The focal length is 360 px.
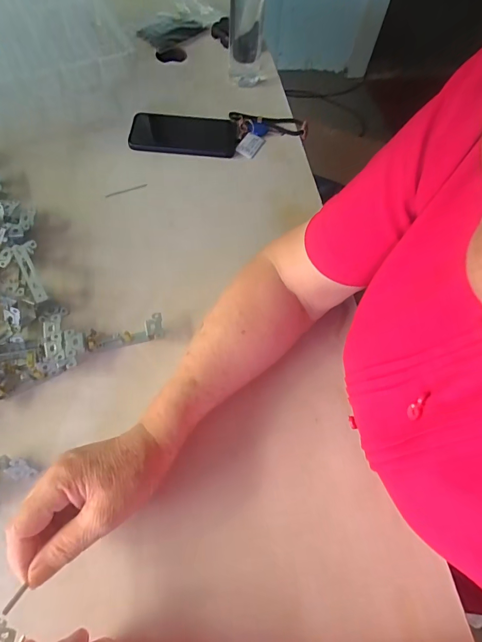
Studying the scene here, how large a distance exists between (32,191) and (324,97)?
2.015 metres

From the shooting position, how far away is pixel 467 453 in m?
0.220

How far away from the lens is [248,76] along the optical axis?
25.78 inches

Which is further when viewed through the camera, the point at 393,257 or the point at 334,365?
the point at 334,365

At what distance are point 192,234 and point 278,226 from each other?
0.457 ft

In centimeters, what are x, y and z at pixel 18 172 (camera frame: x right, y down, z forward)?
(-31.8, -21.3, 51.2)

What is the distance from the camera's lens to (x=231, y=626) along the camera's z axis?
1.015 ft

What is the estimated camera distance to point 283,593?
0.323 metres

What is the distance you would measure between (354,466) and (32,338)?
0.382 meters

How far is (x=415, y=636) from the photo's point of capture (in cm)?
30.9

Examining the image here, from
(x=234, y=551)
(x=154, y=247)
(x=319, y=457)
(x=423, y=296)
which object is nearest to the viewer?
(x=423, y=296)

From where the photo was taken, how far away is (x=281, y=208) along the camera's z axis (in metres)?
0.552

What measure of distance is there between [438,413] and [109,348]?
0.339 m

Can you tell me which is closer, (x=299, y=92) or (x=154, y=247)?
(x=154, y=247)

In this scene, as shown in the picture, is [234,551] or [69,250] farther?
[69,250]

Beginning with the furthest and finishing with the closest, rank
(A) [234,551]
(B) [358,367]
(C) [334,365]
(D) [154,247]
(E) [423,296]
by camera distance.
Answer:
(D) [154,247]
(C) [334,365]
(A) [234,551]
(B) [358,367]
(E) [423,296]

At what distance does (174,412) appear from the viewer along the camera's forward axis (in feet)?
1.082

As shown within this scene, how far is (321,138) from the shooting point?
1428mm

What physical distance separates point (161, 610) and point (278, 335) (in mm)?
267

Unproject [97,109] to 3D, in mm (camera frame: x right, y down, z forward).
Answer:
(-215, -318, 538)

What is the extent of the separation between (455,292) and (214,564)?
31.1cm

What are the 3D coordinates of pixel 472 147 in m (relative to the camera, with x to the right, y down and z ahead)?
(0.137, -0.103, 0.212)

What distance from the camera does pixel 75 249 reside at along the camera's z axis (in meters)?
0.475
